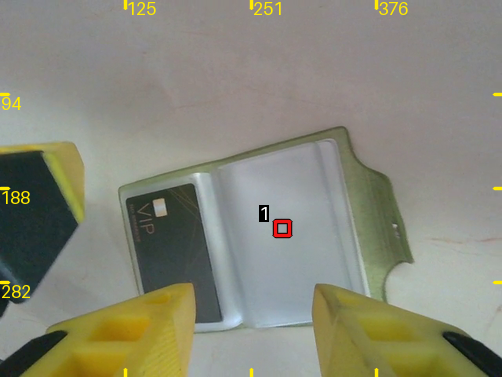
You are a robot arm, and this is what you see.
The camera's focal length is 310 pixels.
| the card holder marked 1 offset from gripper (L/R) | 1.7 cm right |
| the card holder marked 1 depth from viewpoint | 17.7 cm |
